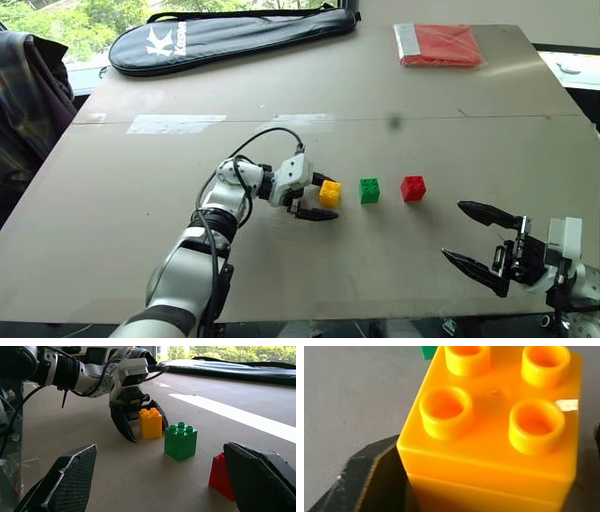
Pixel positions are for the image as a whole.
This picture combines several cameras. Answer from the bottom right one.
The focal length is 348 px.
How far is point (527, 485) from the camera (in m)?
0.069
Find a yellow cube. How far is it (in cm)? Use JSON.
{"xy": [494, 447], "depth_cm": 6.9}
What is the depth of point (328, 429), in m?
0.111
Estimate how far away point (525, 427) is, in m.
0.073
